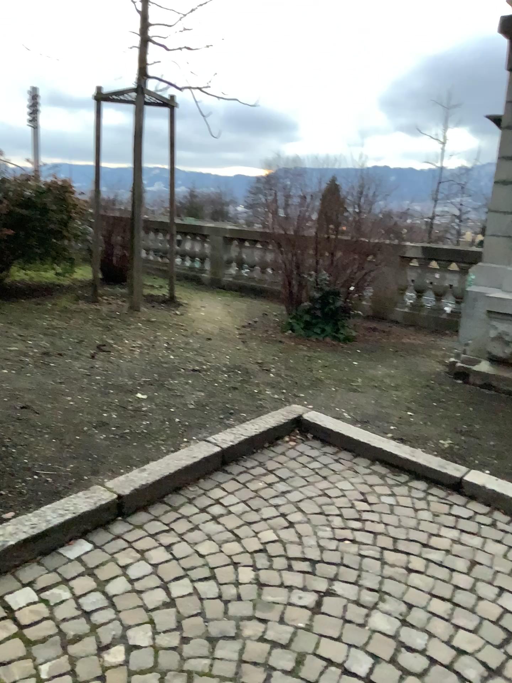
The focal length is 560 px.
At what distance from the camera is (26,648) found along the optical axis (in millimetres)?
1844

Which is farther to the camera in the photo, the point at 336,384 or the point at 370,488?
the point at 336,384

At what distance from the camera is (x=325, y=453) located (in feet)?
11.1

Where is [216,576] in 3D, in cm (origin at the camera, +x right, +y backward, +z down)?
(-16, -225, 97)

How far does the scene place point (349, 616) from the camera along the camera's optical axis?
2.08 metres

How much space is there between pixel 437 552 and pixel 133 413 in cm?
191

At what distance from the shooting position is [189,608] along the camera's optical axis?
2.07 meters

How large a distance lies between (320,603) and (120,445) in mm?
1426

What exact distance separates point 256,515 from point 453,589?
0.92m

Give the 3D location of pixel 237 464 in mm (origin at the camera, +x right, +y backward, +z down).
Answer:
(-100, -3186, 736)

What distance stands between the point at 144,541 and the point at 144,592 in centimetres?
32

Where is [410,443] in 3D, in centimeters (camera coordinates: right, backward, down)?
(94, -340, 66)

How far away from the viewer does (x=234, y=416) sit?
3.61 metres

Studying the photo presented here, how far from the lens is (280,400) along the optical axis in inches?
155

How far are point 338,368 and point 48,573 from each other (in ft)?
9.76

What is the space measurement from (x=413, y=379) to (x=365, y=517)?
2017mm

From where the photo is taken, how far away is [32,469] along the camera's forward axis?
2.77 meters

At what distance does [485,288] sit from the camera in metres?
4.70

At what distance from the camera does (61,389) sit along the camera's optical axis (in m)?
3.70
